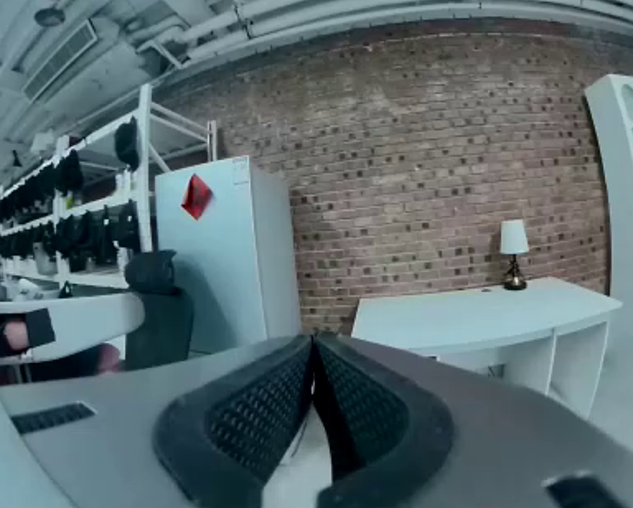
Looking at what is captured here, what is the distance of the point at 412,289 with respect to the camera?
147.9 cm

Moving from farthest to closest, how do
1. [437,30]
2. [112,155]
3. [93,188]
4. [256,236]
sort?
1. [93,188]
2. [112,155]
3. [437,30]
4. [256,236]

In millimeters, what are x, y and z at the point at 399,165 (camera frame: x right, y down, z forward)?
(508, -520, 1383)

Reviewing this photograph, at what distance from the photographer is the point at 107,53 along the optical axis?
1.091 m

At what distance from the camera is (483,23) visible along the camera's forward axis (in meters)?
1.078

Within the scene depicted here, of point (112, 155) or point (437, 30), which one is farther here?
point (112, 155)

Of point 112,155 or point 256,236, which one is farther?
point 112,155

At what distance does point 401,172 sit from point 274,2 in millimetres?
1291

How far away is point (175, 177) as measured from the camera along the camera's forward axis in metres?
1.005

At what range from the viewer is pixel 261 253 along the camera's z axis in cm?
102.9

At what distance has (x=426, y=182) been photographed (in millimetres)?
1368

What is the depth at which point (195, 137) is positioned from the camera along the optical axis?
4.542 ft

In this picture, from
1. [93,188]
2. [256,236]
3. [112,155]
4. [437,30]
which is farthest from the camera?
[93,188]

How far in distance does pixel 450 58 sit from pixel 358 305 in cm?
174.4

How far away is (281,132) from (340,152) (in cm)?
42.8

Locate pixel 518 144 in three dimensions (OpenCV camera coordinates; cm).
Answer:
(129.1, -63.4, 120.2)

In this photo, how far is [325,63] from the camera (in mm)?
1363

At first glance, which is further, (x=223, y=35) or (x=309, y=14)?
(x=223, y=35)

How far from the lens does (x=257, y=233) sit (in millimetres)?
1013

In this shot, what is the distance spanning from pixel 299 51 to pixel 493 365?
2422mm

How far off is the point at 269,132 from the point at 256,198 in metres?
0.778

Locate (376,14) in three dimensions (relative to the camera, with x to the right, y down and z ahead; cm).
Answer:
(38.8, -147.9, 108.0)

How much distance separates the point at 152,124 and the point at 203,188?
605 mm
